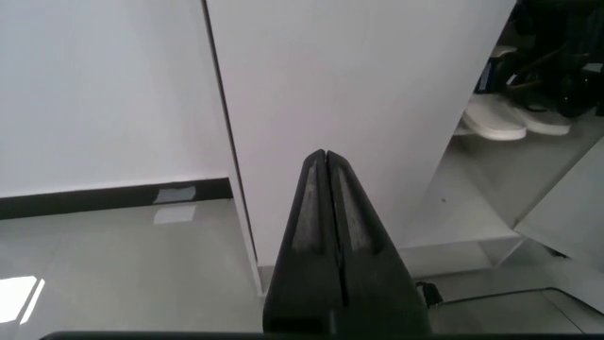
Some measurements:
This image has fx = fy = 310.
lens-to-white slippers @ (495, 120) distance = 355 mm.
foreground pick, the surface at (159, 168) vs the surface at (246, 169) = The surface at (246, 169).
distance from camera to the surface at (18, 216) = 581 mm.
